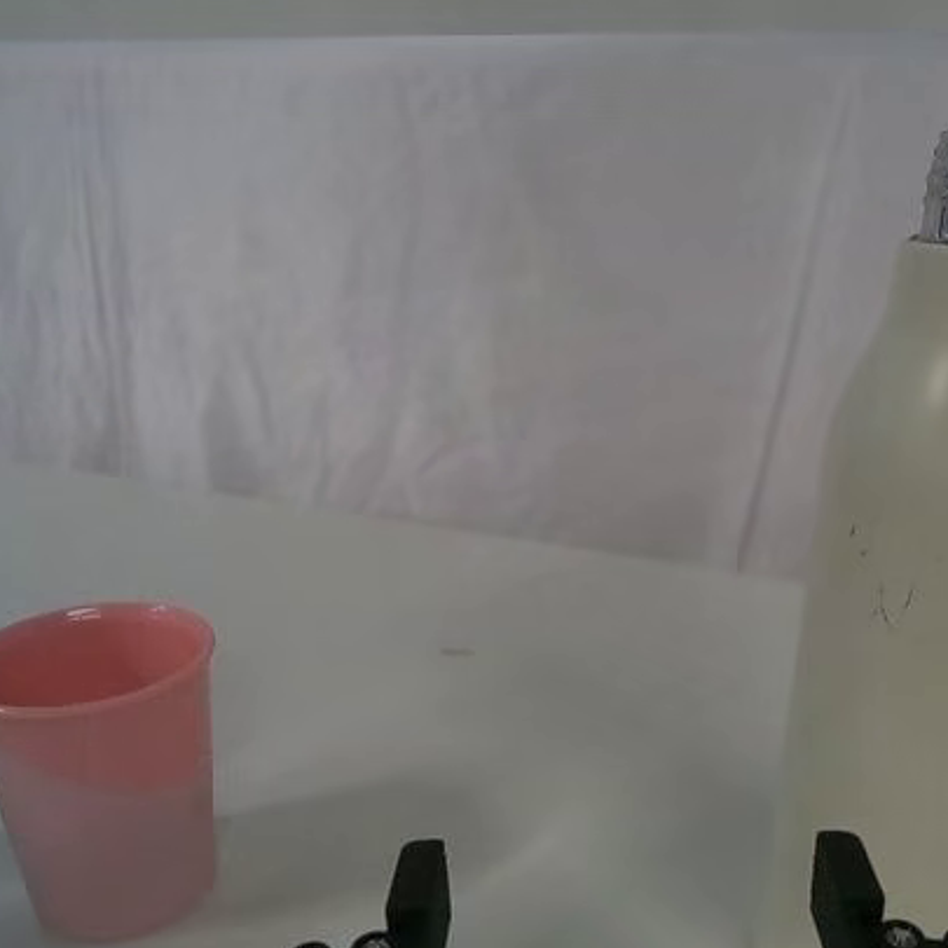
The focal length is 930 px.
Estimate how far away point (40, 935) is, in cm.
27.3
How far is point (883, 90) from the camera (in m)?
0.51
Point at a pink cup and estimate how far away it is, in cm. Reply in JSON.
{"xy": [87, 764], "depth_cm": 24.1}
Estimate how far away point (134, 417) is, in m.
0.75
